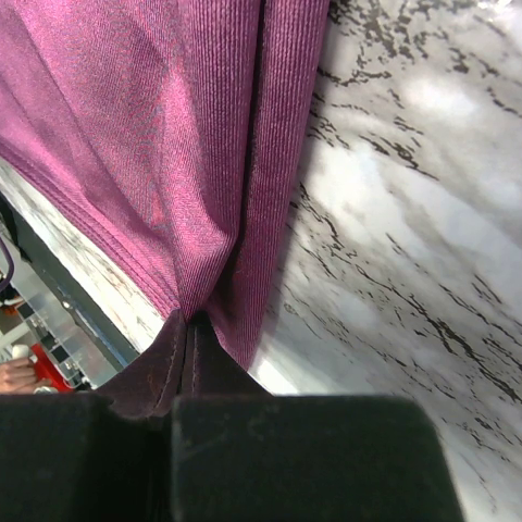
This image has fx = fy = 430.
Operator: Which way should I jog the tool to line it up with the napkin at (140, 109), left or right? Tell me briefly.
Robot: The answer is left.
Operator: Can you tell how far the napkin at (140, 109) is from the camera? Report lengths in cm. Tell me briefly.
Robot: I'd estimate 11.3 cm.
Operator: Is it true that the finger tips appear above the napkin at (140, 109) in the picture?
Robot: No.
